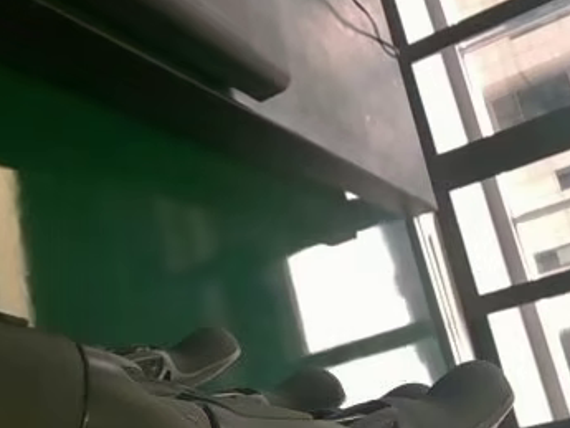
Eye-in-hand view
(1) Okay, the point at (x=126, y=136) versus the point at (x=567, y=228): which one's closer to the camera? Reply in plain English.
Solution: It looks like the point at (x=126, y=136) is nearer.
(2) What's the extra depth of the point at (x=549, y=294) beyond the point at (x=57, y=68) (cm)? Reply in plain English.
Solution: 211.3 cm more distance.
(3) Is the separation between the point at (x=66, y=113) and the camera under 20 cm?
Solution: No.
(4) distance camera the point at (x=88, y=123)
[cm] Reply in plain English.
Solution: I'd say 40.7 cm.
(5) What's the 3D distance the point at (x=567, y=228) to the point at (x=549, y=294) (cm)? Reply in plain English.
Solution: 24.3 cm or so.
(6) Give me the range from the camera to the point at (x=524, y=309). [cm] Reply in plain English.
Solution: Close to 253.3 cm.
(7) If I drew a straight line from the point at (x=88, y=123) to the point at (x=126, y=136), how long would it be (cm)? Reply in plain English.
Solution: About 3.1 cm apart.
